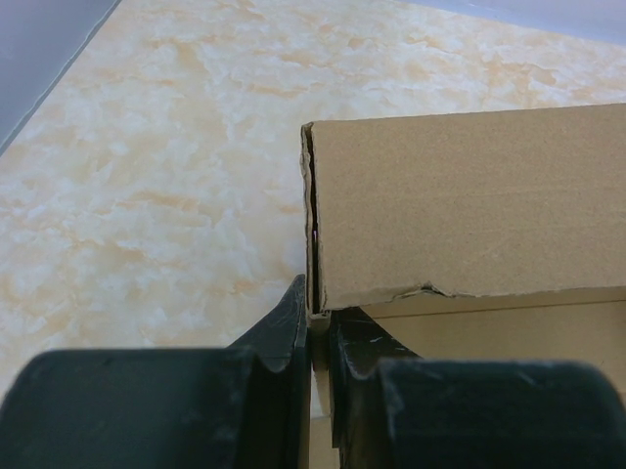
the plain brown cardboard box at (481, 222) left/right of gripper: Right
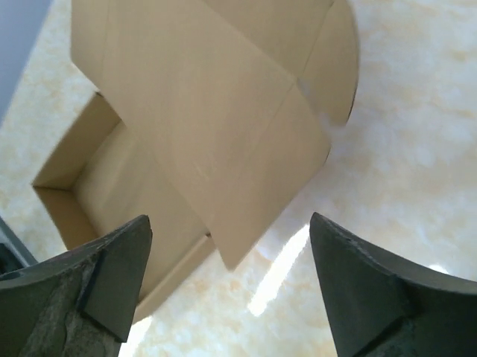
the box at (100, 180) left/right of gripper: Left
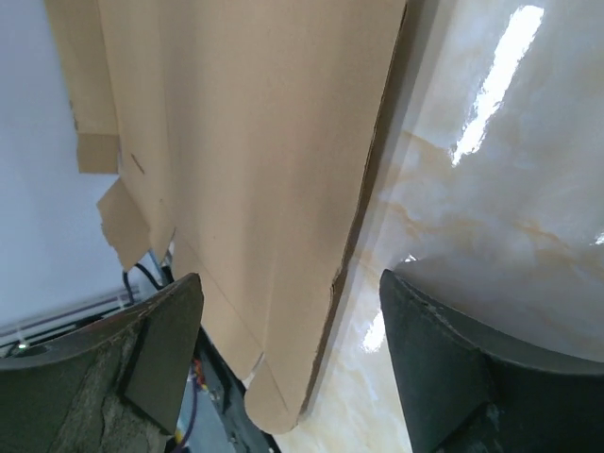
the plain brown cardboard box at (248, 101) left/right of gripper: Left
